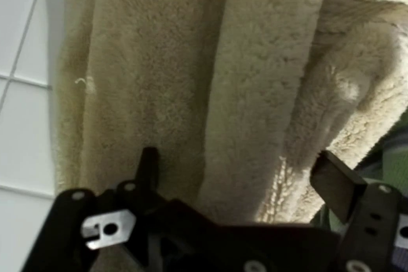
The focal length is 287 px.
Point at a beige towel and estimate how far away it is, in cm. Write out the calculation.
Pixel: (152, 76)
Endpoints: (54, 106), (406, 106)
Apparent size = 406 - 54 = 352 px
True size ~ 18.3 cm
Distance = focal length * true size / apparent size = 287 * 18.3 / 352 = 14.9 cm
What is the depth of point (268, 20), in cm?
10.8
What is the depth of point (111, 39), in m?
0.143
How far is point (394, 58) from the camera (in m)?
0.119
